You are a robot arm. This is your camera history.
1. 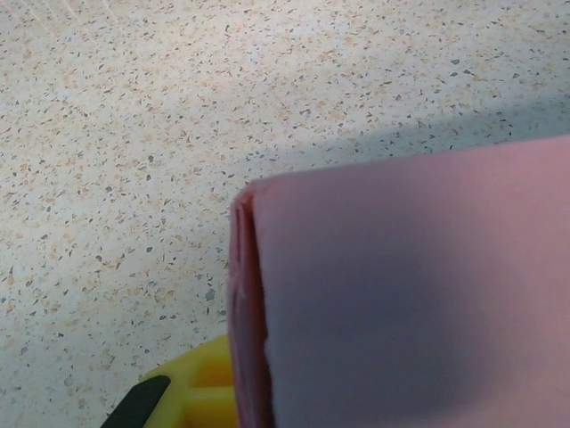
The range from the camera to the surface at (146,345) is 14.3 centimetres.
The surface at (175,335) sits 14.3 centimetres from the camera.
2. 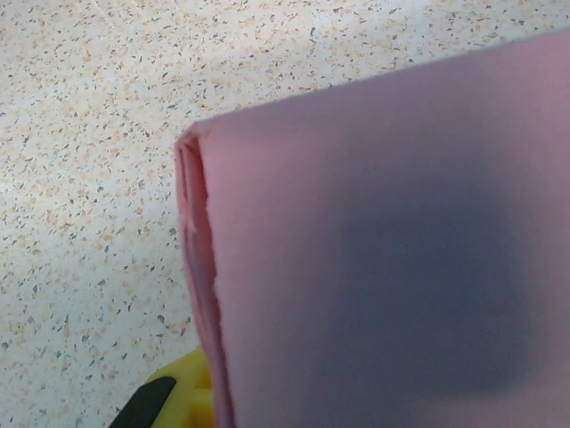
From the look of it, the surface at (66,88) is 21.4 centimetres from the camera.
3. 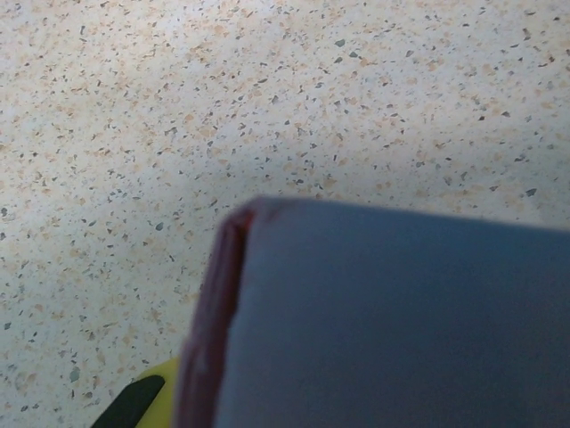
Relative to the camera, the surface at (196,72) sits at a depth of 16.1 centimetres.
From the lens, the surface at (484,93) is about 13.2 centimetres away.
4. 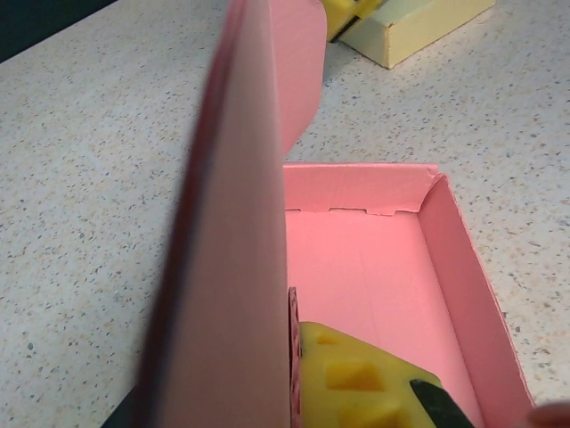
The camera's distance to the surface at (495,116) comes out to 27.7 centimetres.
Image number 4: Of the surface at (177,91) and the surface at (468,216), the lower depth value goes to the surface at (468,216).
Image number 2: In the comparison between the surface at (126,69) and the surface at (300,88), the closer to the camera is the surface at (300,88).
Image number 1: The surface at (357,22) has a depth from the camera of 20.6 centimetres.
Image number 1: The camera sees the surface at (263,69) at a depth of 20.1 centimetres.
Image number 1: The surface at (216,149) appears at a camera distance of 18.1 centimetres.
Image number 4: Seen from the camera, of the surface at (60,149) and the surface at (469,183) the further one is the surface at (60,149).
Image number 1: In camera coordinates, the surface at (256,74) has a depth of 20.0 centimetres.
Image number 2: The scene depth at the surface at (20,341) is 15.3 centimetres.
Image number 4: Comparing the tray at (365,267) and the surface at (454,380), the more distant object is the tray at (365,267).
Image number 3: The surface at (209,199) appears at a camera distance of 14.0 centimetres.
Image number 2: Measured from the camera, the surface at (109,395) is 13.5 centimetres away.
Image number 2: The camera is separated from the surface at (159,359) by 13.5 centimetres.
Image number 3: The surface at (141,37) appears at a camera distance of 17.4 centimetres.
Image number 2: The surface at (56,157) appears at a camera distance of 19.3 centimetres.
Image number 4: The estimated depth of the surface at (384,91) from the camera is 31.3 centimetres.
